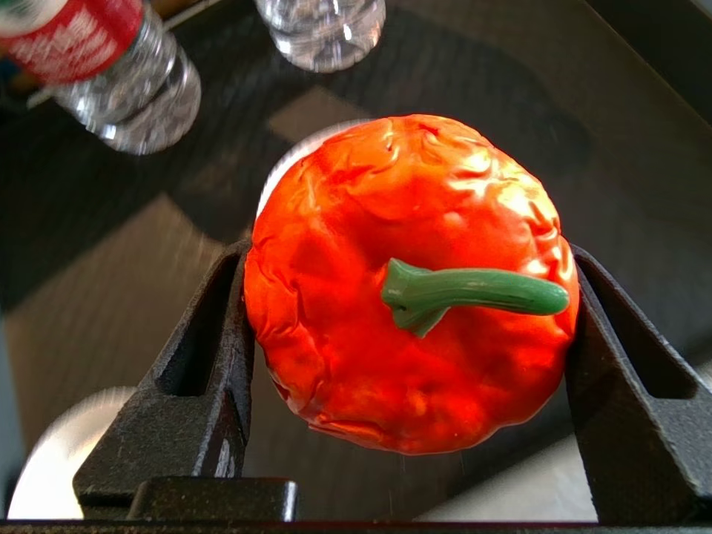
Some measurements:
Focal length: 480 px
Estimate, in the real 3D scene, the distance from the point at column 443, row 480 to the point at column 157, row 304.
Around 16.3 centimetres

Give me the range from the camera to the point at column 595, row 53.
Around 24.3 centimetres

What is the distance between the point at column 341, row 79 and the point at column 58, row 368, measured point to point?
Around 21.8 centimetres

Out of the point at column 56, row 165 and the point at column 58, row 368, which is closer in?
The point at column 58, row 368

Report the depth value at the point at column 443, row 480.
Around 19.3 centimetres

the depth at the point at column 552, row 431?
Around 19.0 centimetres

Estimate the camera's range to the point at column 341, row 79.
Around 27.4 centimetres

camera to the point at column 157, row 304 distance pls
Around 24.9 centimetres

